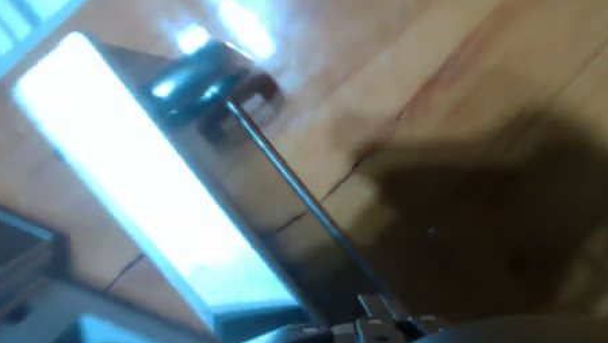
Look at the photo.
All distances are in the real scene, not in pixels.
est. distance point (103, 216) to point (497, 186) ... 0.30 metres
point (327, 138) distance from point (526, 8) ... 0.17 metres
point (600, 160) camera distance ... 0.46 metres
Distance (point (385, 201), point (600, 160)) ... 0.16 metres
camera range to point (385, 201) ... 0.46 metres
